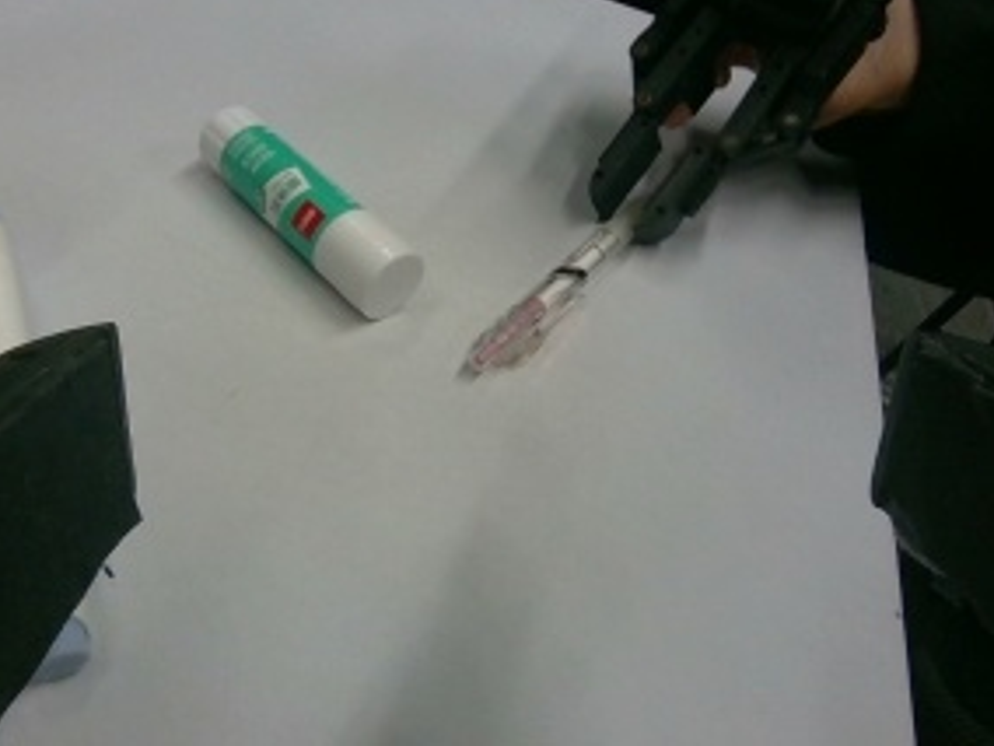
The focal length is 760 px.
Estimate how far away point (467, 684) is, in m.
0.167
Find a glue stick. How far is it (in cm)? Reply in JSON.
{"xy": [362, 257], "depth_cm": 23.2}
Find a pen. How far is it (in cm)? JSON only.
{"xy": [509, 341], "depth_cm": 24.5}
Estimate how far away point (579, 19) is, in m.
0.488
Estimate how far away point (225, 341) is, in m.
0.225
